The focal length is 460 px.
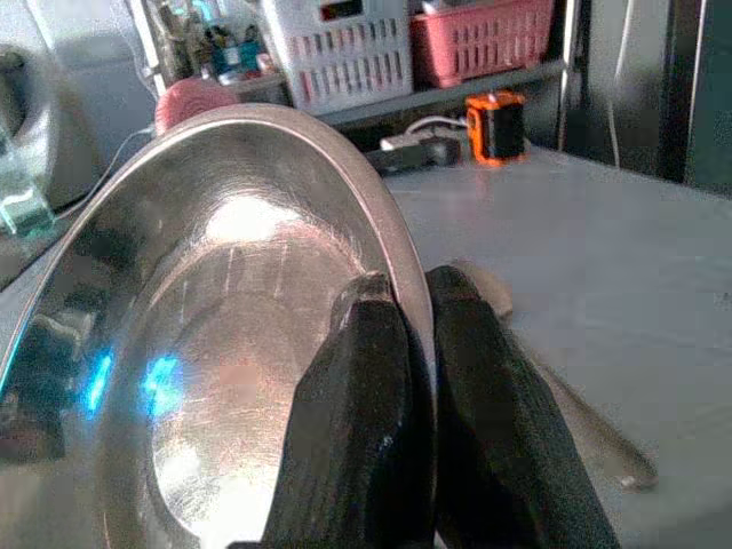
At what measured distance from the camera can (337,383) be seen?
6.2 cm

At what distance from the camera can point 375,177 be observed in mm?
93

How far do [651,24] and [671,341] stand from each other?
0.677 metres

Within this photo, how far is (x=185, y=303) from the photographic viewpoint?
0.164 metres

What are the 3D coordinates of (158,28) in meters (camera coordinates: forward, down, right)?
(0.732, -0.382, -0.331)

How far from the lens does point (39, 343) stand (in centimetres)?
15.7

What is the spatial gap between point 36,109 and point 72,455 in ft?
3.060

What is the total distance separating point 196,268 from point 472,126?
55.8cm

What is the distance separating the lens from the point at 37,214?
74.3 centimetres

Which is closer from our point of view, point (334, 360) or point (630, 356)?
point (334, 360)

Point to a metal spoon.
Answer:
(594, 429)

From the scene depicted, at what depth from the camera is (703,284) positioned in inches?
11.80

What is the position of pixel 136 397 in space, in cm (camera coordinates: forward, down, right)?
(16.4, 4.6, -8.2)

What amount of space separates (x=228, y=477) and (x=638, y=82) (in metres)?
0.880

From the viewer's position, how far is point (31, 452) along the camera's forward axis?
0.151 m

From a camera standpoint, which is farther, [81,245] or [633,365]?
[633,365]

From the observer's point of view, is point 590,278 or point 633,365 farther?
point 590,278

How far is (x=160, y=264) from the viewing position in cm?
16.9
